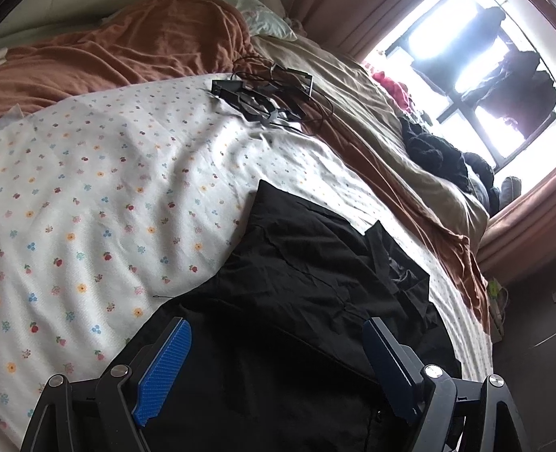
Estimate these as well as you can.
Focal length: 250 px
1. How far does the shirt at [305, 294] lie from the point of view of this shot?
I'd say 23.1 centimetres.
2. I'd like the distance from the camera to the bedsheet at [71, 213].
Around 15.5 centimetres.
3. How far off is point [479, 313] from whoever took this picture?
Roughly 62.6 centimetres from the viewpoint.
